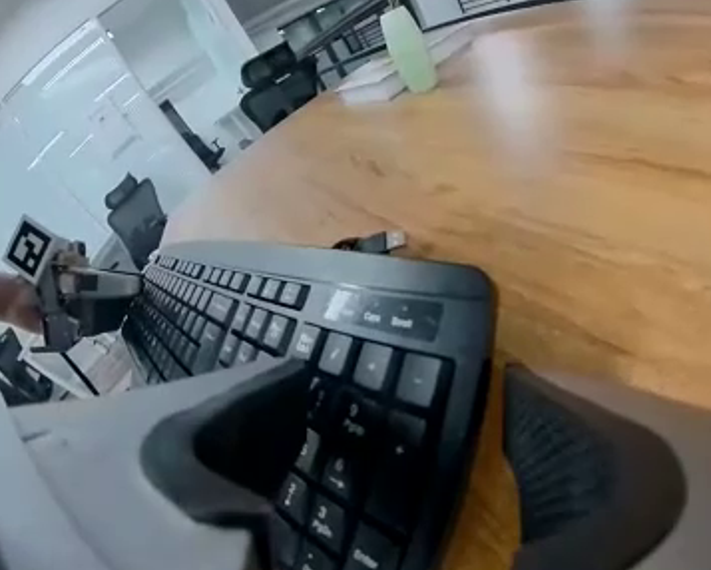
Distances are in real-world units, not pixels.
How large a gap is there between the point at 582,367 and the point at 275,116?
6.077 ft

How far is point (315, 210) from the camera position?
1.008ft

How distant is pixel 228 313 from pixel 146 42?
4.321 meters

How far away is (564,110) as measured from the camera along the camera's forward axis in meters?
0.187

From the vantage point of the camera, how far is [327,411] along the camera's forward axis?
13.1 centimetres

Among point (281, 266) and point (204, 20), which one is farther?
point (204, 20)

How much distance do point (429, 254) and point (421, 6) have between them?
7.894 m

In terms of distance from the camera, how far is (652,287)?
97 mm

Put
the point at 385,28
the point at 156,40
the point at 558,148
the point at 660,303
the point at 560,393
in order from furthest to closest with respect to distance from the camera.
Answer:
1. the point at 156,40
2. the point at 385,28
3. the point at 558,148
4. the point at 660,303
5. the point at 560,393

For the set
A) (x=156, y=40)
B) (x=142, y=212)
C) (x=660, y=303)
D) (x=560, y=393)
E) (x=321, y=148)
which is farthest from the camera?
(x=156, y=40)

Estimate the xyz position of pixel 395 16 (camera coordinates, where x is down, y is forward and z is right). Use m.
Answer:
(-0.350, 0.294, 0.042)

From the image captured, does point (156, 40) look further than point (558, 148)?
Yes

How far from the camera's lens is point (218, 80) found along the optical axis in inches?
128.30

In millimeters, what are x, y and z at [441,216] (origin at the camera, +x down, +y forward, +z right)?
(-47, 200, 60)

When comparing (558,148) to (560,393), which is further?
(558,148)

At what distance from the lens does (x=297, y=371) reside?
9.1 centimetres

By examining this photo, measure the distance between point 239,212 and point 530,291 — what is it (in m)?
0.415

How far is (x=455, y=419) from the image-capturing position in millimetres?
108

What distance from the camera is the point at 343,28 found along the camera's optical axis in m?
1.226

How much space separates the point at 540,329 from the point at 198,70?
4.529m

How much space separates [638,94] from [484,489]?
29.7 cm

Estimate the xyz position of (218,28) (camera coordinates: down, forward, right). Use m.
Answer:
(-2.258, 2.069, -1.393)

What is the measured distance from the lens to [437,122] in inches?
11.36
